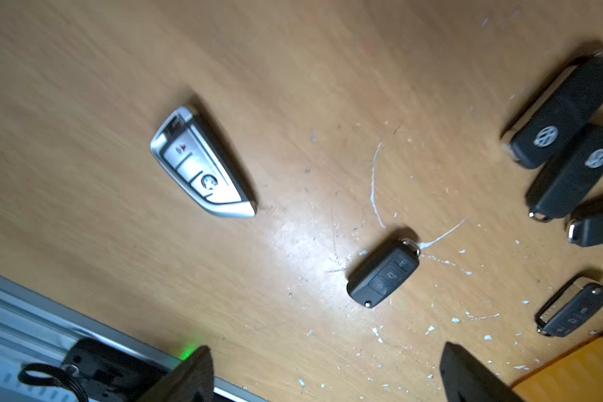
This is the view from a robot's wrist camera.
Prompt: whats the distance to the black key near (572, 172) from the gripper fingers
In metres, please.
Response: ~0.208 m

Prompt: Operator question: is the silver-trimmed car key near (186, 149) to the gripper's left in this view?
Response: Yes

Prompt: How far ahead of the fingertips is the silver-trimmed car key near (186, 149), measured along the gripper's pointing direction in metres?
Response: ~0.097 m

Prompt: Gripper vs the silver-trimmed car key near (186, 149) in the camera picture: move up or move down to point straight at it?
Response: Up

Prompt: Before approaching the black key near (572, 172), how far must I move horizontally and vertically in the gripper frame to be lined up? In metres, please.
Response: 0.175 m right / 0.038 m up

